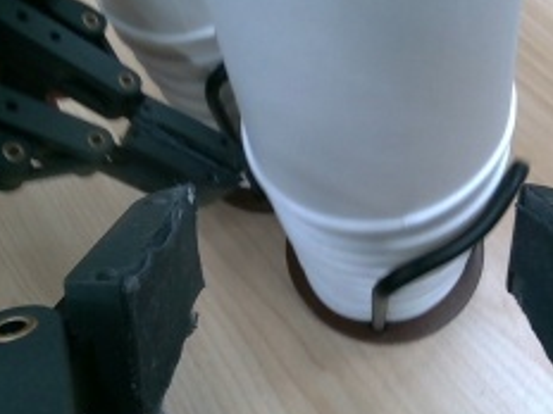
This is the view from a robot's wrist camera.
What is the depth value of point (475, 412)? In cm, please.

Around 24.8 cm.

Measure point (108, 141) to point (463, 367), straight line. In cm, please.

Close to 20.2 cm.

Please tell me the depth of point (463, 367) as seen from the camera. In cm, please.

Roughly 25.7 cm from the viewpoint.

